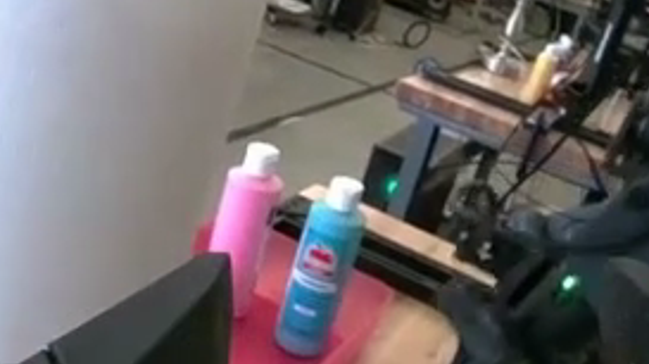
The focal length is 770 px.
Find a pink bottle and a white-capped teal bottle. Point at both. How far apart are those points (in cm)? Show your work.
Pink bottle: at (250, 198), depth ≈ 67.3 cm
White-capped teal bottle: at (334, 224), depth ≈ 65.2 cm
Offset in the image plane ≈ 7.6 cm
Depth offset = 67.3 − 65.2 = 2.1 cm
Distance = √(offset in the image plane² + depth offset²) = √(7.6² + 2.1²) = 7.9 cm
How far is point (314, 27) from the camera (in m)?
5.896
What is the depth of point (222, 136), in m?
0.360
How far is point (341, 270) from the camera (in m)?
0.666
